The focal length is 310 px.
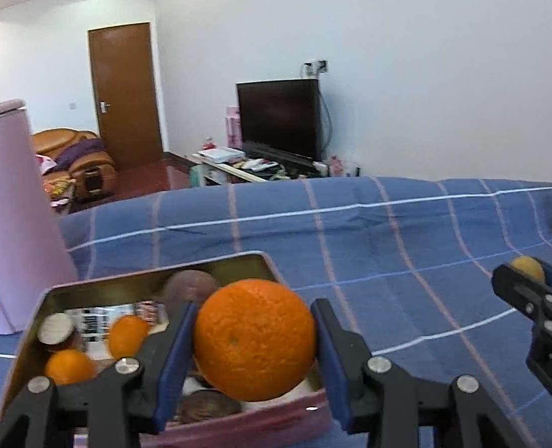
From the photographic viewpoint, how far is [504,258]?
30.5cm

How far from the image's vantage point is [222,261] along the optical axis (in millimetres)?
253

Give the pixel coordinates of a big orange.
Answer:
(254, 346)

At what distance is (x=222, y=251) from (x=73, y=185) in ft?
6.729

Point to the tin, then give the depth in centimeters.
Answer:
[242,433], 12.5 centimeters

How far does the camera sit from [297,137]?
65.85 inches

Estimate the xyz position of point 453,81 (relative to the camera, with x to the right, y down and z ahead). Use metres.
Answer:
(0.728, -0.574, 0.999)

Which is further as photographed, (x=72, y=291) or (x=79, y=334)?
(x=72, y=291)

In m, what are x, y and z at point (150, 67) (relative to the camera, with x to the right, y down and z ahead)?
(-1.677, -2.172, 3.580)

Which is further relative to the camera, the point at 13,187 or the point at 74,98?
the point at 74,98

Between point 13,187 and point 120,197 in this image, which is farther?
point 120,197

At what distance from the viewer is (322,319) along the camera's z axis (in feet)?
0.334

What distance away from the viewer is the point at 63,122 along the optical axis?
3.066m

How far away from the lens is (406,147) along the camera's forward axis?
1293 millimetres

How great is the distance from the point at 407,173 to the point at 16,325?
1.454m

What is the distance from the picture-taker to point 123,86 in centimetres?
344.0

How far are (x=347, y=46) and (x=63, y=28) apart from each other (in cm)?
367.5

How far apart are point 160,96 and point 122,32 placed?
1109mm

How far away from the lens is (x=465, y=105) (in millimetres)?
992
